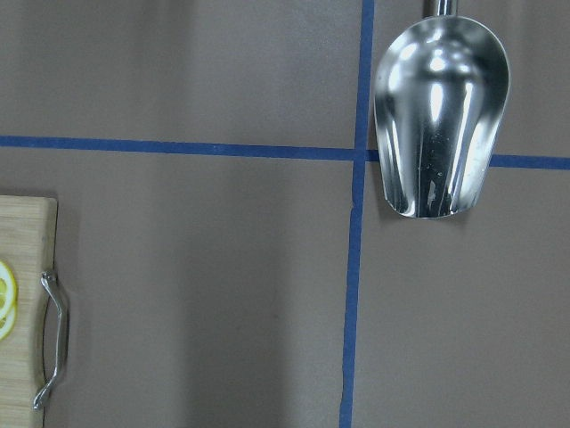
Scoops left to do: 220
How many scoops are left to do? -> 220 scoops
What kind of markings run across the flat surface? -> Straight blue lines cross each other on the surface.
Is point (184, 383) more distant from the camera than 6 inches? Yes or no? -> Yes.
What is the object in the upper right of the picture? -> It is a shiny metal scoop.
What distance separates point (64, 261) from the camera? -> 14.3 inches.
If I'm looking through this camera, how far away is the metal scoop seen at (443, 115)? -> 12.2 inches.
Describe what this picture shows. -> A shiny metal scoop lies on a grey-brown surface with crossing blue lines, and a wooden board with a metal handle and a yellow round item on it is partly visible at the left edge.
